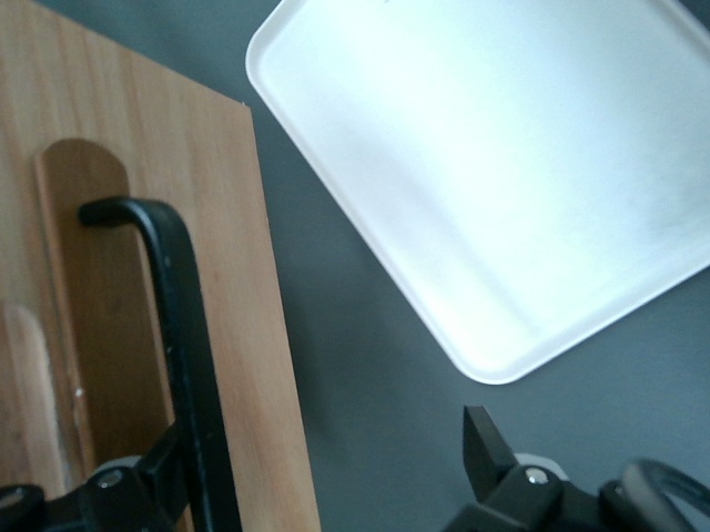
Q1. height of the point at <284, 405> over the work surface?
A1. 16.9cm

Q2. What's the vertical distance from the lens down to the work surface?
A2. 35.5cm

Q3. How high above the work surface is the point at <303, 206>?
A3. 0.0cm

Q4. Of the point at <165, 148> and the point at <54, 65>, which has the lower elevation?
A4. The point at <165, 148>

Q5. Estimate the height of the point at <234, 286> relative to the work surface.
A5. 18.3cm

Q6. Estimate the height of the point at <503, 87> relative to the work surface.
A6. 0.0cm

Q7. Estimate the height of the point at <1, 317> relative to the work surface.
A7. 28.4cm

